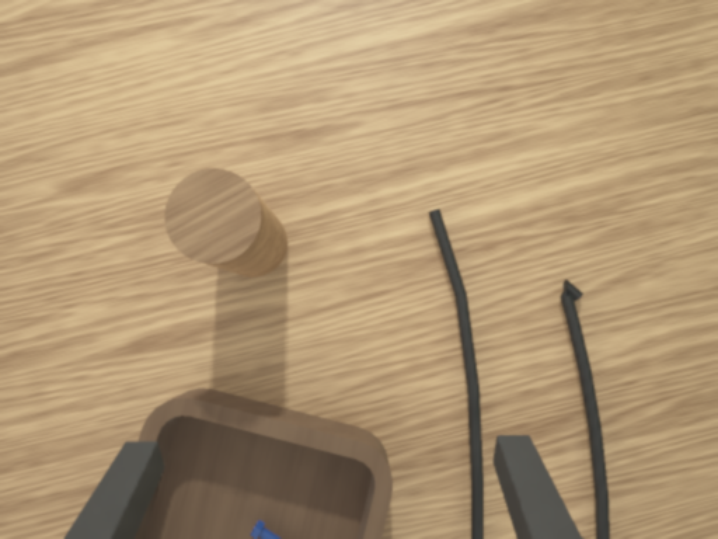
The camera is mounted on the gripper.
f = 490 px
Operator: What is the Euclidean distance from the gripper fingertips to the cylinder at (225, 223)?
Robot: approximately 2.9 inches
Operator: What's the left-right separation from the fingertips to the point at (10, 108)?
Robot: 5.7 inches to the left
Operator: Along the approach axis only, how far from the fingertips to the point at (170, 536)?
Robot: approximately 1.2 inches
